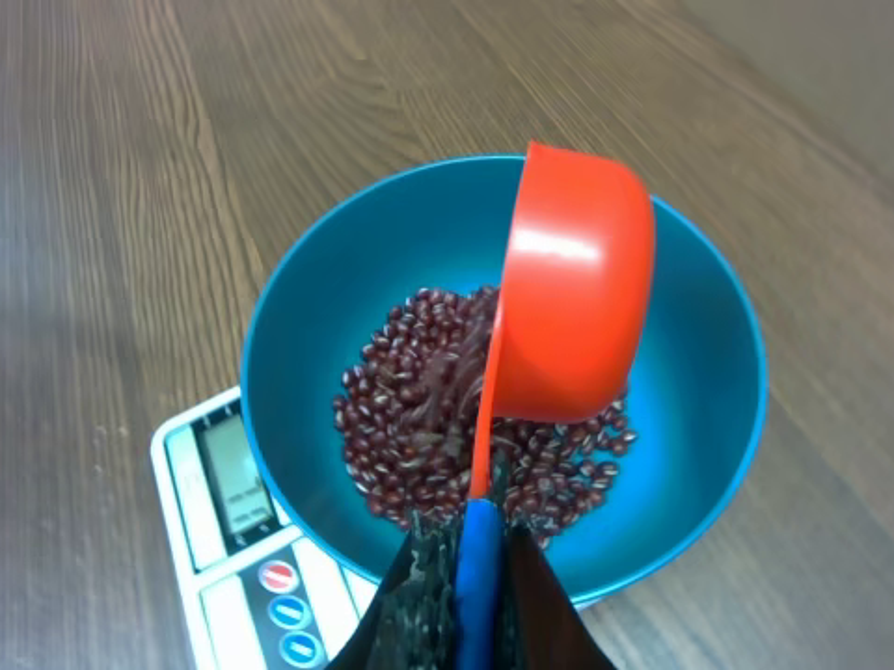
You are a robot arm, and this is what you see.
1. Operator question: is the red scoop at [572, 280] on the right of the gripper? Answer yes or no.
Yes.
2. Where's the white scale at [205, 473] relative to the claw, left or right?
Left, that's it.
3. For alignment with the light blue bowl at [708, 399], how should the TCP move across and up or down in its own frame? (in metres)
You'd move 0.077 metres right and 0.039 metres down.
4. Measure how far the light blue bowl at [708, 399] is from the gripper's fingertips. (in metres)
0.143 metres away.
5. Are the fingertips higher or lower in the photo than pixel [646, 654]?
In the photo, the fingertips appear higher than pixel [646, 654].
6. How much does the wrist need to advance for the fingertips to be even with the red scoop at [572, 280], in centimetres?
Close to 3.9 centimetres.
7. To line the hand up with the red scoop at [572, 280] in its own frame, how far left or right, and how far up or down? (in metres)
Move 0.016 metres right and 0.032 metres up.
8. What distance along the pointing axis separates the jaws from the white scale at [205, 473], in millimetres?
140 millimetres ahead.
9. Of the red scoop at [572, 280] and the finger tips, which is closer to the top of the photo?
The red scoop at [572, 280] is closer to the top edge than the finger tips.
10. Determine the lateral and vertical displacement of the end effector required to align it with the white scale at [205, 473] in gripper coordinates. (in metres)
Go 0.124 metres left and 0.093 metres down.
